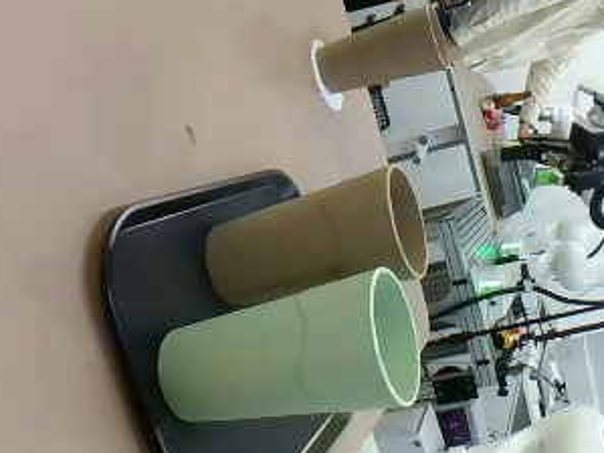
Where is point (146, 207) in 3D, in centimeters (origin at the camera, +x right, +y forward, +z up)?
(-10.4, 48.2, 1.3)

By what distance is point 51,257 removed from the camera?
407mm

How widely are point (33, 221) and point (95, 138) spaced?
9.5 centimetres

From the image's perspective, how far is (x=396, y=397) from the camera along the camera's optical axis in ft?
1.36

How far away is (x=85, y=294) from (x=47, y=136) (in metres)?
0.10

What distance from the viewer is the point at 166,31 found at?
60.9 centimetres

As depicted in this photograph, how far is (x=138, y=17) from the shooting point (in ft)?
1.86

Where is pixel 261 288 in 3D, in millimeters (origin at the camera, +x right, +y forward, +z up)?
(-30, 533, -45)

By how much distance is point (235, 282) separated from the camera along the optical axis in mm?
541

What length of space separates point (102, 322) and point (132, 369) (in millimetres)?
34

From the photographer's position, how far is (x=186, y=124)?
606 mm

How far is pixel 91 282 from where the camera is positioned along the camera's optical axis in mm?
438

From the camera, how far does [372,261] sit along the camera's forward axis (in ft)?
1.62

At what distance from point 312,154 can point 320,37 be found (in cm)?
23.3

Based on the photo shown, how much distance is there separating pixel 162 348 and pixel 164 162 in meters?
0.16

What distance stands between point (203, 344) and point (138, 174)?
142 mm

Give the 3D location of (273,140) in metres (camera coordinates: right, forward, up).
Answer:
(-0.031, 0.785, 0.092)

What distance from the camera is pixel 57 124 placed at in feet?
1.45
